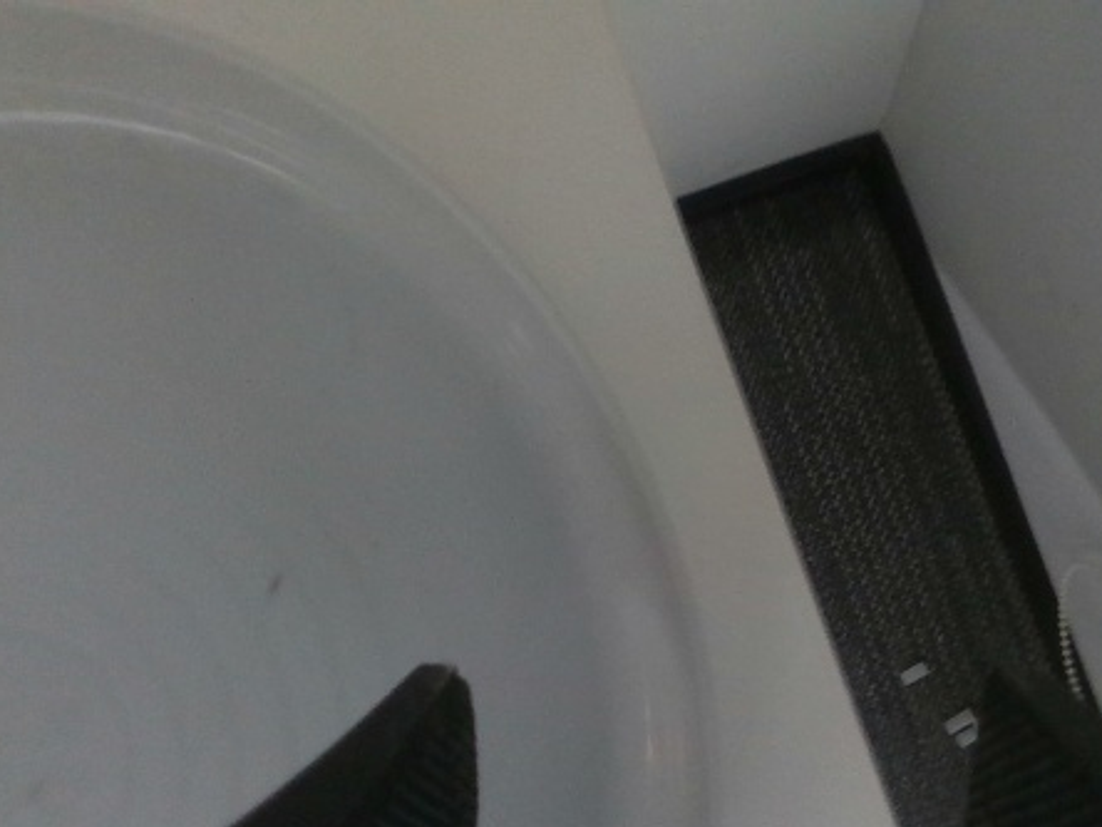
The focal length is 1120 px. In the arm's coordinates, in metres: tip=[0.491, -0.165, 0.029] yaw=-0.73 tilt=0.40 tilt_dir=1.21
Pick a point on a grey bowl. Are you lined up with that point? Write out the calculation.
Grey bowl: at (165, 497)
Going straight down, the gripper lands at: (752, 681)
Gap right in the picture ≈ -0.087 m
Gap up in the picture ≈ 0.024 m
Picture right, in the arm's axes = (cos(yaw), sin(yaw)) = (cos(-0.73), sin(-0.73)) = (0.745, -0.667)
Picture up, in the arm's axes = (-sin(yaw), cos(yaw)) = (0.667, 0.745)
Move = gap right * picture right + gap up * picture up = -0.087 * (0.745, -0.667) + 0.024 * (0.667, 0.745) = (-0.049, 0.076) m
New position = tip + move = (0.491, -0.165) + (-0.049, 0.076) = (0.442, -0.089) m
Distance to move = sqrt((-0.049)^2 + 0.076^2) = 0.090 m
Lined up (within 0.02 m)? 0.090 >= 0.02, so no
